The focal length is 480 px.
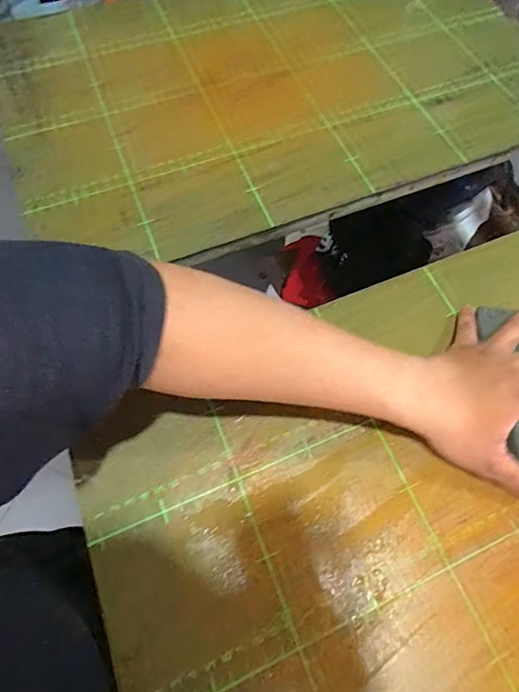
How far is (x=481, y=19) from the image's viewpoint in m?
0.53

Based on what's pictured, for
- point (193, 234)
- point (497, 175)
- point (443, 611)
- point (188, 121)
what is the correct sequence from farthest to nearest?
point (497, 175) > point (188, 121) > point (193, 234) > point (443, 611)

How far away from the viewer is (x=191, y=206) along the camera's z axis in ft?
1.40

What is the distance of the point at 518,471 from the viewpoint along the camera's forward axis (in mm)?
303

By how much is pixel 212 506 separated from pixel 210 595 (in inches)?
1.97

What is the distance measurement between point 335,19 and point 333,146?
207 millimetres

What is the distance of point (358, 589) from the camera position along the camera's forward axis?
30.1cm

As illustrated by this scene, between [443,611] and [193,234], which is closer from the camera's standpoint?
[443,611]

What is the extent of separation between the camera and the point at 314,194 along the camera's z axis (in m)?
0.42

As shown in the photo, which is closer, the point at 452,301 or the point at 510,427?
the point at 510,427

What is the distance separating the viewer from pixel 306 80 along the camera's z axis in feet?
1.60

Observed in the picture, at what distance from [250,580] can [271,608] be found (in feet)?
0.06

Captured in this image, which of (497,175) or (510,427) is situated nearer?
(510,427)

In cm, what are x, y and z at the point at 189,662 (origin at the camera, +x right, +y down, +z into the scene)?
(-3.8, 17.9, 29.3)

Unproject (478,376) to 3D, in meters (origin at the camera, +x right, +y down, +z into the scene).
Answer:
(0.142, 0.019, 0.304)

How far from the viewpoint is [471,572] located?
30.0 centimetres

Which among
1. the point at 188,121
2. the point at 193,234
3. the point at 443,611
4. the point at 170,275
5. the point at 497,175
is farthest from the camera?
the point at 497,175

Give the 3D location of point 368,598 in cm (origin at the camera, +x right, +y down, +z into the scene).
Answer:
(6.7, 15.1, 29.9)

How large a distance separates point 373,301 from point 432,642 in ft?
0.75

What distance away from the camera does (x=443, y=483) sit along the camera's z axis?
32.2 cm

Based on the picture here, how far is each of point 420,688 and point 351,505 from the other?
0.331ft

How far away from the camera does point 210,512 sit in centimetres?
32.5

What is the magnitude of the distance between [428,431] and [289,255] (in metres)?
0.83
